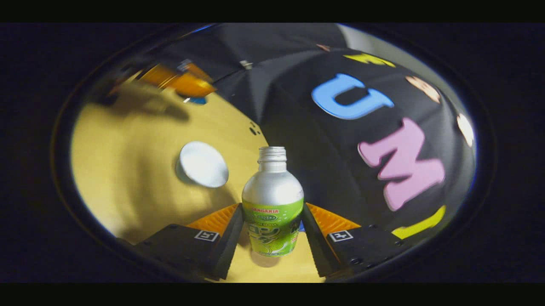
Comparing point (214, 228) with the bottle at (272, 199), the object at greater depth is the bottle at (272, 199).
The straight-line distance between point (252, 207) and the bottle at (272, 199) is 2.1 cm.
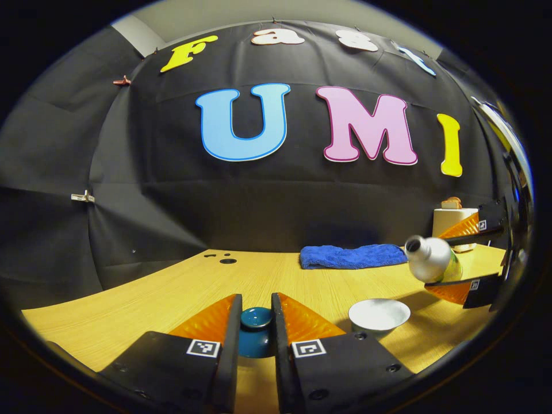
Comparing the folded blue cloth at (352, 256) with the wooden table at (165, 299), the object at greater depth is the folded blue cloth.
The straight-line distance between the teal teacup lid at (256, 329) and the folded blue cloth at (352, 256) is 50.9 cm.
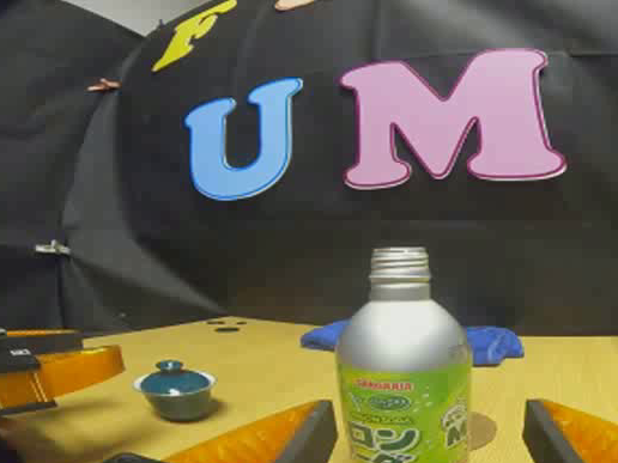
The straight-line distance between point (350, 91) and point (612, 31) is 54.1 cm.
